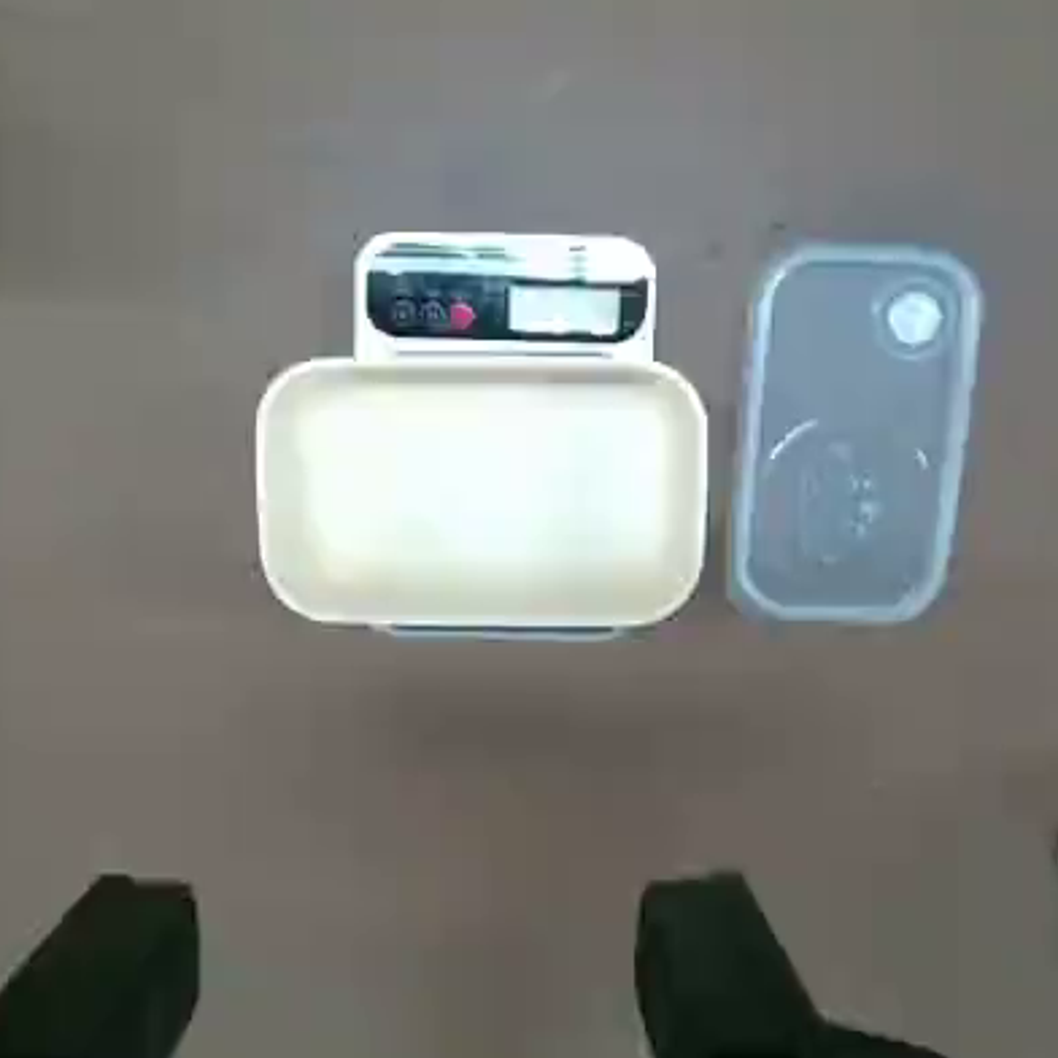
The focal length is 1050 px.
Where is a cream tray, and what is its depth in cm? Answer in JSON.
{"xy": [484, 489], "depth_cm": 51.7}
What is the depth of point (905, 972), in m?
0.600
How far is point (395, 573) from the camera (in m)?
0.524
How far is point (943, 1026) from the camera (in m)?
0.606
